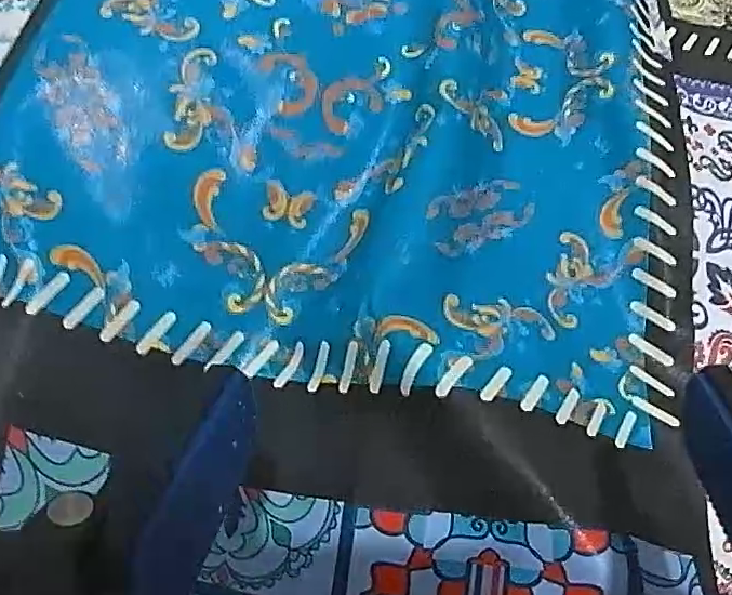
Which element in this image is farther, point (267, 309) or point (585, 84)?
point (585, 84)

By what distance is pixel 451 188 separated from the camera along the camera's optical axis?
0.179 m

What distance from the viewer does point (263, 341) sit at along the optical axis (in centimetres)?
17.9

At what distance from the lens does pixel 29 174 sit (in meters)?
0.159

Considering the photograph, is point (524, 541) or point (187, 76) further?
point (187, 76)

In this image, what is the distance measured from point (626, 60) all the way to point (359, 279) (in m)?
0.124

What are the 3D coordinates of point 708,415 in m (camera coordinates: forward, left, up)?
(0.097, -0.055, -0.021)

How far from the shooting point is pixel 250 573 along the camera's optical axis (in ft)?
0.511

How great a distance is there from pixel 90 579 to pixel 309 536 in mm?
90

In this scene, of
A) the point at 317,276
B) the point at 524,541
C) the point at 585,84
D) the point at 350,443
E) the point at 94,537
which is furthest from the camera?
the point at 585,84

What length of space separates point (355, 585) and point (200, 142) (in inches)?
4.74

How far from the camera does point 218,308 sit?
6.95 inches

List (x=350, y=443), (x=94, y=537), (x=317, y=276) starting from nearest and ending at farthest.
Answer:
(x=94, y=537), (x=350, y=443), (x=317, y=276)

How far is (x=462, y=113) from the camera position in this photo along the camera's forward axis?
18.5cm

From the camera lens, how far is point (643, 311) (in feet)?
0.586

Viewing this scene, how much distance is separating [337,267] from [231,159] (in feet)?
0.137

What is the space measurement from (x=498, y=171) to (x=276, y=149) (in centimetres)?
6.7

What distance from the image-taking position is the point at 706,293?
0.176 meters

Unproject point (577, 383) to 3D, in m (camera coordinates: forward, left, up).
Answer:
(0.163, -0.053, -0.023)

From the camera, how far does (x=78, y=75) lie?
167 millimetres

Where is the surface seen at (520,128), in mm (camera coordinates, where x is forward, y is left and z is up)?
(207, -50, 55)

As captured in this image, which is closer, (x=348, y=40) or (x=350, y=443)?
(x=350, y=443)

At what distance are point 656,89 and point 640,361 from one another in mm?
98
